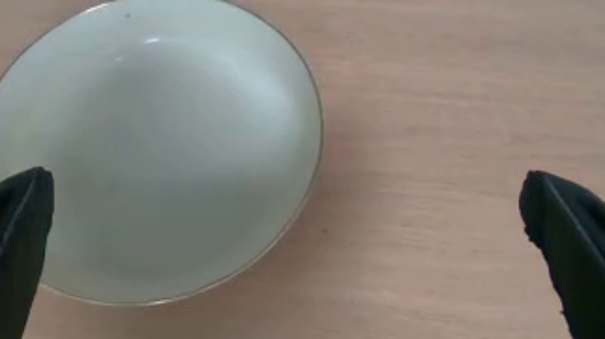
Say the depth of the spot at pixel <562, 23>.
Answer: 303 mm
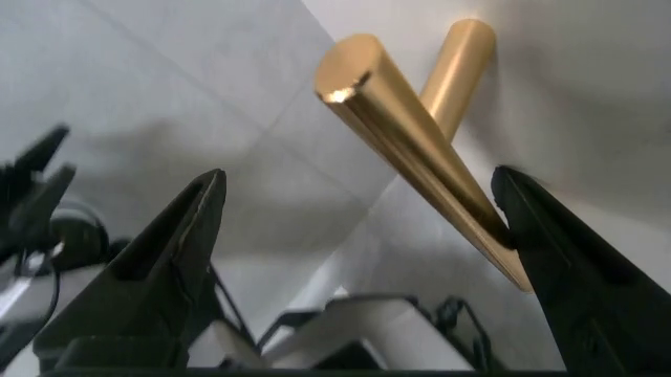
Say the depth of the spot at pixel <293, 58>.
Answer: 532 mm
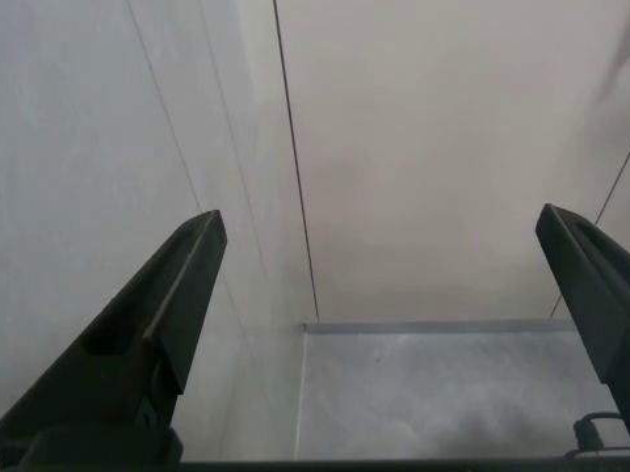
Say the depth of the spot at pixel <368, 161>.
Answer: 492 mm
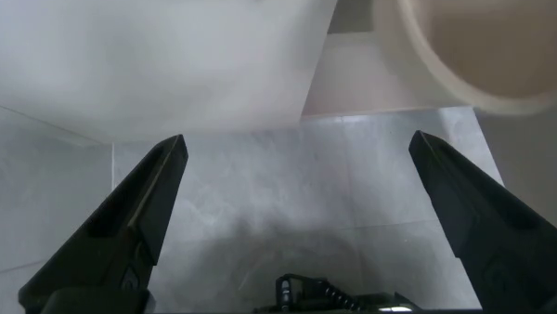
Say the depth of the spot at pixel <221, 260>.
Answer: 673 mm
